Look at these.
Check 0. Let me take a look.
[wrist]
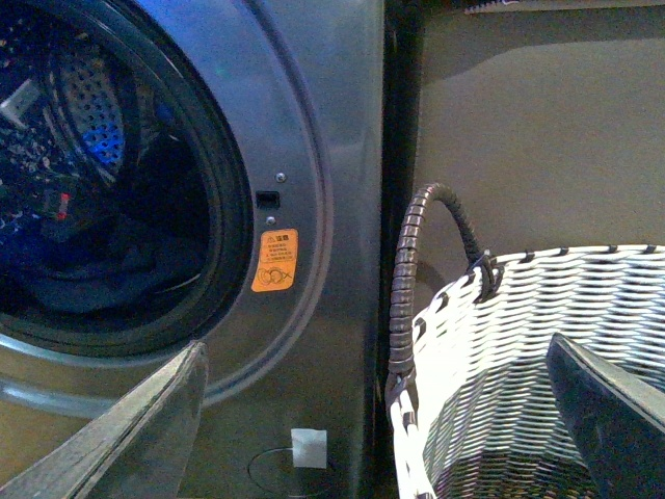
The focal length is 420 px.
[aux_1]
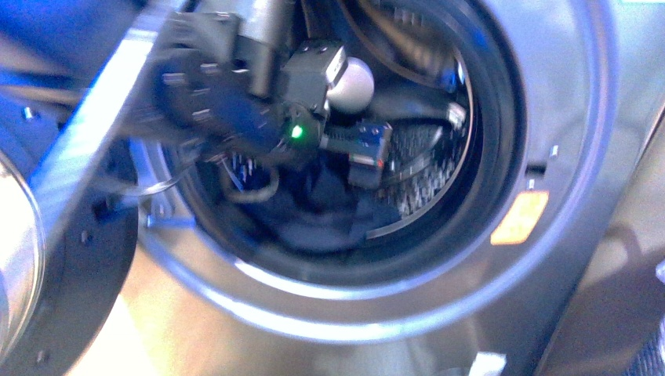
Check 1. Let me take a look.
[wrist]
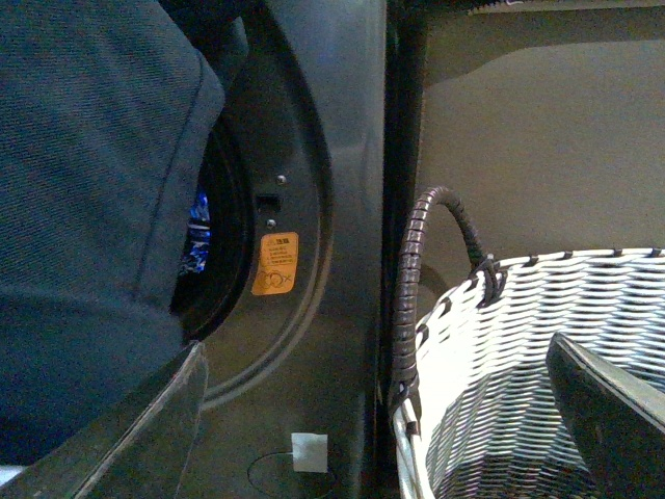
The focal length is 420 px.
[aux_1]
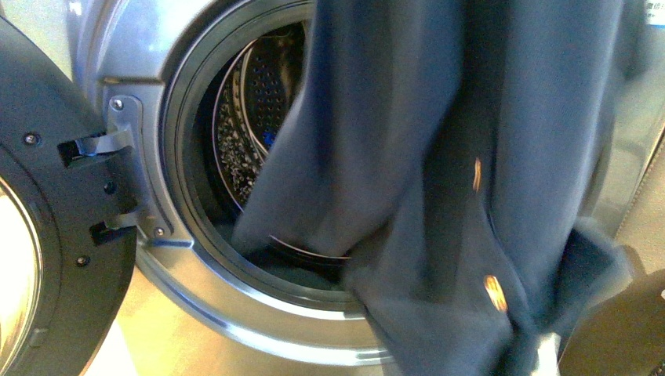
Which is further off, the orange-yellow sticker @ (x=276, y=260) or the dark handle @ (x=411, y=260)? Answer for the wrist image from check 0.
orange-yellow sticker
